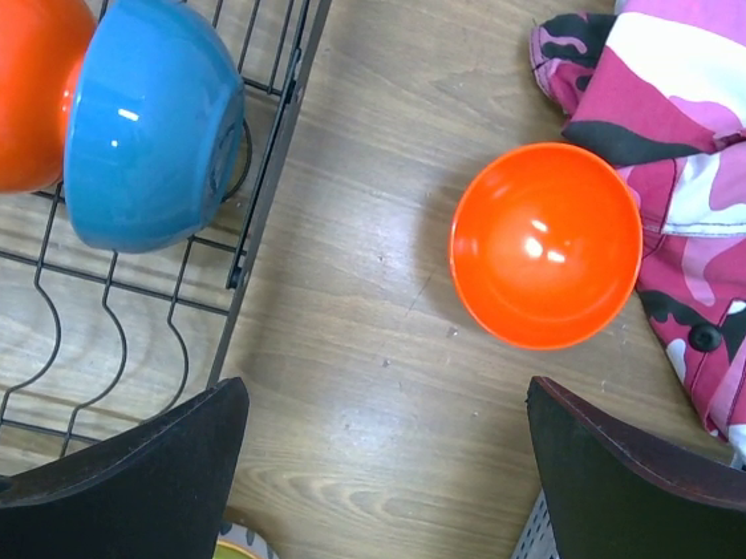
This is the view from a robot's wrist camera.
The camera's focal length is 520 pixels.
camera range to the orange bowl at pixel 544,238 (millimeters) = 311
grip width for the orange bowl at pixel 544,238 (millimeters) = 111
line length the orange bowl at pixel 544,238 to the dish rack at pixel 97,339 (millimeters) = 273
the pink camouflage garment distance from lens (millimeters) = 288
